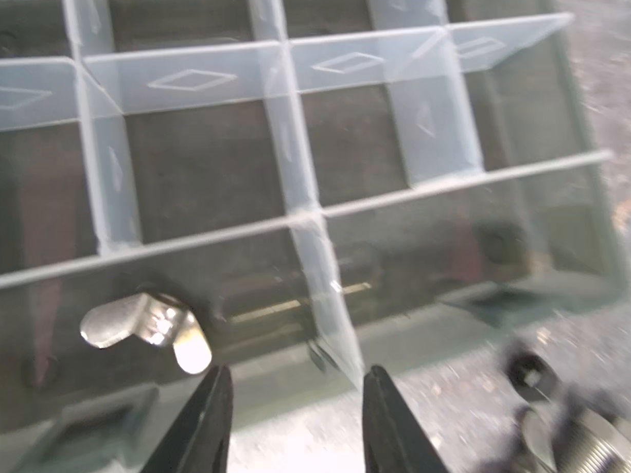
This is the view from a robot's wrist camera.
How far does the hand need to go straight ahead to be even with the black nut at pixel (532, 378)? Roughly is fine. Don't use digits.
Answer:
Six centimetres
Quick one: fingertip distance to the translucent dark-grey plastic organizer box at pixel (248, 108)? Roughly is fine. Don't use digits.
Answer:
Thirteen centimetres
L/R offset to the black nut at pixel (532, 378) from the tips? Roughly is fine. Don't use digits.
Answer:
Thirteen centimetres right
